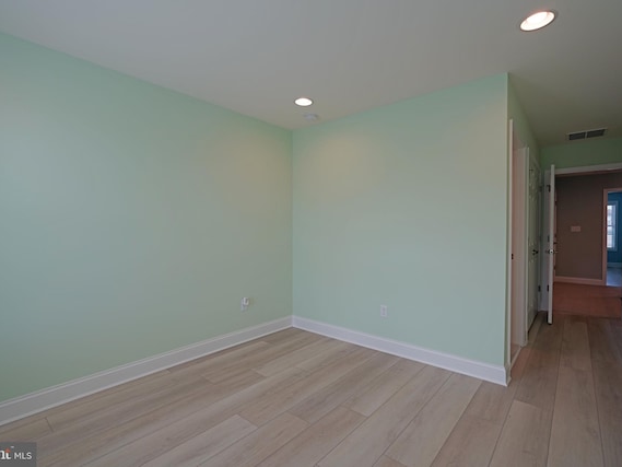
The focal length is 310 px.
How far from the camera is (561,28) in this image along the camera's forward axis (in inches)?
72.8

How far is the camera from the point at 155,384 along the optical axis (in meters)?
2.47

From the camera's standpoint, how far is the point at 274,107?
3146 millimetres

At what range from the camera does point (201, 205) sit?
299 centimetres

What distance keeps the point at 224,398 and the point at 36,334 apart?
4.38 feet

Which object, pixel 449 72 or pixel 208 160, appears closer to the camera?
pixel 449 72

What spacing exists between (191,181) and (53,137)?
1.03m

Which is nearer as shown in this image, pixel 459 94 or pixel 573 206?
pixel 459 94

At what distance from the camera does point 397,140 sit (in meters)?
3.03

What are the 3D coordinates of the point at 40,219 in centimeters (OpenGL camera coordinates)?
(-181, 10, -209)

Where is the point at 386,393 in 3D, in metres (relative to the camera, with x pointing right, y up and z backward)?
(0.57, -1.20, -2.35)

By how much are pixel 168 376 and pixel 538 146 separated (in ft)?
17.9

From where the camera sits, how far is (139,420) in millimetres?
2002

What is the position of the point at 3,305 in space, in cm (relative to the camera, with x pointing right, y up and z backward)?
(-194, -46, -197)

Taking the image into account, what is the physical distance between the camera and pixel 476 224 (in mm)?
2581

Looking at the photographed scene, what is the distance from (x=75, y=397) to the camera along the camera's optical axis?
2227 mm

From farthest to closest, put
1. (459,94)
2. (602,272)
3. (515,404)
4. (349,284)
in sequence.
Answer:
(602,272) > (349,284) > (459,94) > (515,404)

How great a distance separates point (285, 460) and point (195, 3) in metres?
2.49

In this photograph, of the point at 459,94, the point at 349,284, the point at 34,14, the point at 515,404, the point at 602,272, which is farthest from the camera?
the point at 602,272

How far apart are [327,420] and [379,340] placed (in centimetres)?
131

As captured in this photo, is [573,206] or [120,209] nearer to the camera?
[120,209]

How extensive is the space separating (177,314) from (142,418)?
0.94 metres

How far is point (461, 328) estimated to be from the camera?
267 centimetres
